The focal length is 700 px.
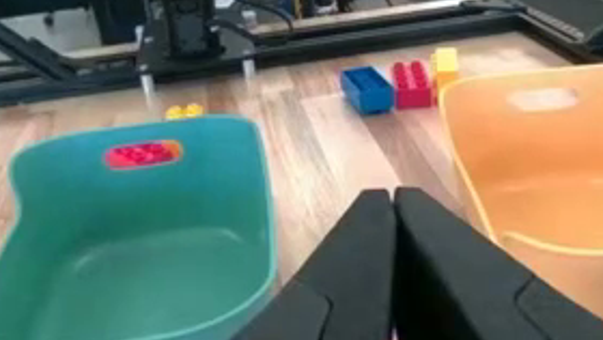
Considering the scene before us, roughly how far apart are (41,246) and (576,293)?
294mm

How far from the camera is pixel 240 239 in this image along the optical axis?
0.438m

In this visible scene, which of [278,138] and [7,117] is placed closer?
[278,138]

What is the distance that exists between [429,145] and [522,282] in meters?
0.478

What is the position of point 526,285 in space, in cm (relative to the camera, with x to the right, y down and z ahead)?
(2.3, 1.2, 7.3)

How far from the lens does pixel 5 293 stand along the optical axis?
0.361 m

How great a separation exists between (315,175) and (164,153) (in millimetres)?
129

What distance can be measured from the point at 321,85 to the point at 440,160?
20.1 centimetres

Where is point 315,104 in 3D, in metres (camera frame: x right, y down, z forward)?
(0.013, -0.062, 0.642)

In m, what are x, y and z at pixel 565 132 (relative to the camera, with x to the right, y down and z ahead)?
(0.173, -0.025, 0.450)

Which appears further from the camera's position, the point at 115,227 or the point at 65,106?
the point at 65,106

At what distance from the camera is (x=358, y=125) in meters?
0.592

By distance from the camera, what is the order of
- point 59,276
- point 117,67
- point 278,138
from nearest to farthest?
point 59,276 → point 278,138 → point 117,67

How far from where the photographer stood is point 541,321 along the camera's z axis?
0.065 meters

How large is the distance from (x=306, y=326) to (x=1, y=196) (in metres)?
0.530

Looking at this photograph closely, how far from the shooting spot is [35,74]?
0.736 meters

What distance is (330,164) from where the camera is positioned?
0.533 meters

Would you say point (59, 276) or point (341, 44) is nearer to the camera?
point (59, 276)

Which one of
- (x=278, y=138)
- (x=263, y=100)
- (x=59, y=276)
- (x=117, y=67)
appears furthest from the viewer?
(x=117, y=67)

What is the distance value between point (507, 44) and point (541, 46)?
3.7 centimetres

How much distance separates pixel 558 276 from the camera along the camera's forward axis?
279 mm

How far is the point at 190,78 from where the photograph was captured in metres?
0.732

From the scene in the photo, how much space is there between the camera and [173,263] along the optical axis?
1.407 ft
